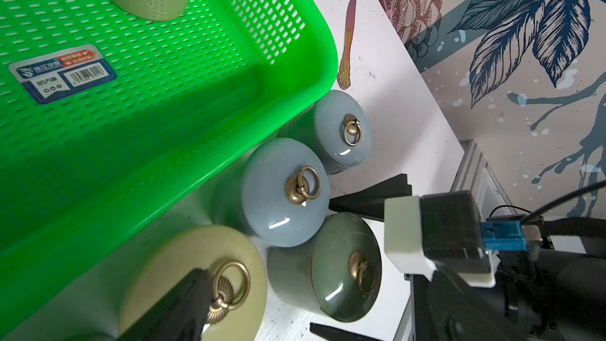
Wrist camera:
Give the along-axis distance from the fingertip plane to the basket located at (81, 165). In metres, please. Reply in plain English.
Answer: Moving straight along its axis, the tool tip reaches the level of the basket located at (81, 165) after 0.100 m.
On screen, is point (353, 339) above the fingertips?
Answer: No.
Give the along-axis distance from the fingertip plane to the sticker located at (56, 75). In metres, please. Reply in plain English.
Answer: Moving straight along its axis, the tool tip reaches the level of the sticker located at (56, 75) after 0.137 m.
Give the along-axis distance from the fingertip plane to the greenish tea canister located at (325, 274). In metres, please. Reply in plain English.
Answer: Moving straight along its axis, the tool tip reaches the level of the greenish tea canister located at (325, 274) after 0.065 m.
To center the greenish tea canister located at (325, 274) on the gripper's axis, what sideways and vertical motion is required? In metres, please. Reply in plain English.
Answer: The alignment correction needed for the greenish tea canister located at (325, 274) in the gripper's own frame is 0.002 m right and 0.090 m down.
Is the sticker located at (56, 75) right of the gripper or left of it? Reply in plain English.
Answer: In this image, the sticker located at (56, 75) sits on the gripper's left.
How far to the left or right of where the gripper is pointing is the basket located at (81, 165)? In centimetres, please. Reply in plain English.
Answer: Laterally, the basket located at (81, 165) lies away from the gripper tips by 18.5 cm left.
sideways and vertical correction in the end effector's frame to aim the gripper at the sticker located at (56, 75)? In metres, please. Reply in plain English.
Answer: The alignment correction needed for the sticker located at (56, 75) in the gripper frame is 0.212 m left and 0.037 m up.
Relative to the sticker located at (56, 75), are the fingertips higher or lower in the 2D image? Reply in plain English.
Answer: In the 2D image, the fingertips appear lower than the sticker located at (56, 75).
